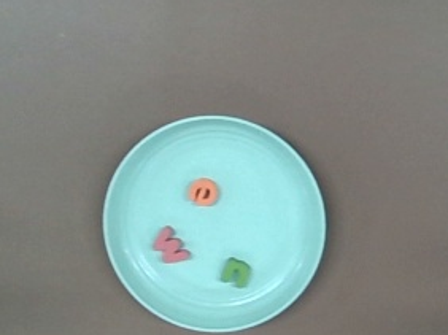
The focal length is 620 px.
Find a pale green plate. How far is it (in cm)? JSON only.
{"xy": [140, 262], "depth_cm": 57.2}
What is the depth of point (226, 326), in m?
0.568
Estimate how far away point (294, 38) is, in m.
0.537
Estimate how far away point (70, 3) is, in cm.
53.9
